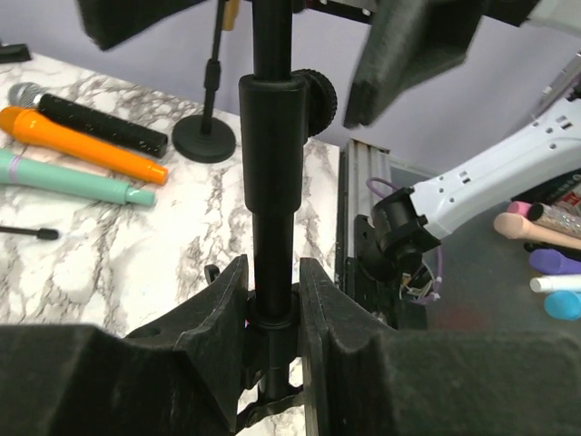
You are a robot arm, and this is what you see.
Which is closest to the camera between the spot at pixel 64,113 and the spot at pixel 546,342? -> spot at pixel 546,342
Distance of the spot at pixel 162,195 relative to the spot at pixel 342,49 in millimeters? -> 387
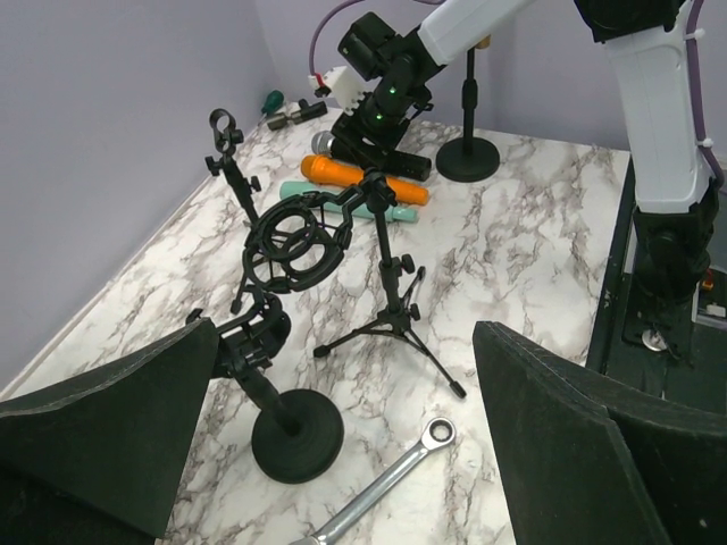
Which is closest to the camera between the spot at pixel 184,110 and the spot at pixel 262,387? -> spot at pixel 262,387
Distance of the spot at pixel 519,45 relative to the spot at pixel 262,387 in millimeters? -> 667
